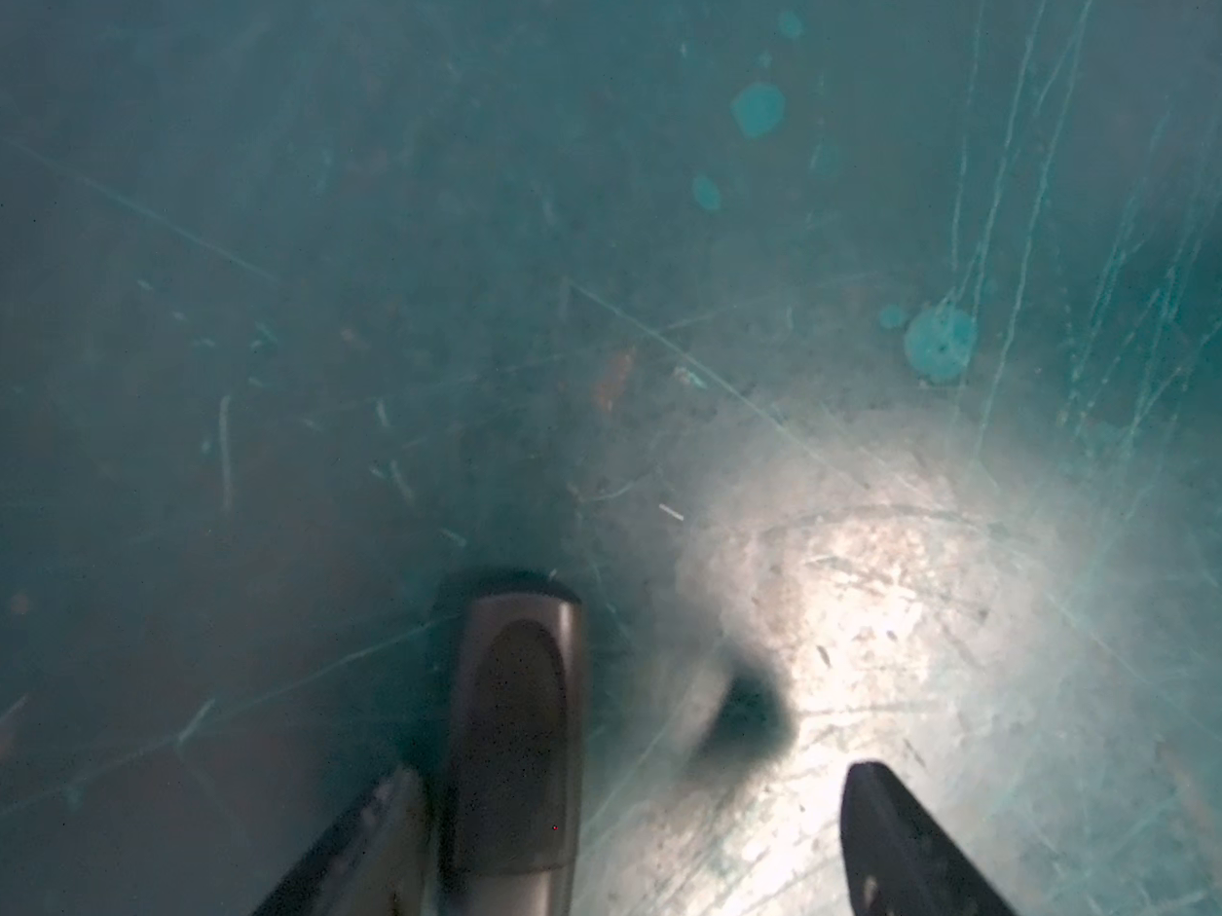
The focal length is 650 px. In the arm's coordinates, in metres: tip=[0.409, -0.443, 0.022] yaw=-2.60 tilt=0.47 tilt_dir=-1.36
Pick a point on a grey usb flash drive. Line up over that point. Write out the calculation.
Grey usb flash drive: pixel (518, 744)
Where the gripper would land: (639, 744)
Error right in the picture ≈ -0.018 m
Error up in the picture ≈ 0.004 m
Picture right, in the arm's axes = (cos(yaw), sin(yaw)) = (cos(-2.60), sin(-2.60)) = (-0.857, -0.516)
Picture up, in the arm's axes = (-sin(yaw), cos(yaw)) = (0.516, -0.857)
Move = error right × picture right + error up × picture up = -0.018 × (-0.857, -0.516) + 0.004 × (0.516, -0.857) = (0.017, 0.006) m
Goal = tip + move = (0.409, -0.443) + (0.017, 0.006) = (0.426, -0.437) m
Length of the move = √(0.017² + 0.006²) = 0.018 m
Lined up before moving (within 0.02 m)? 0.018 < 0.02, so yes
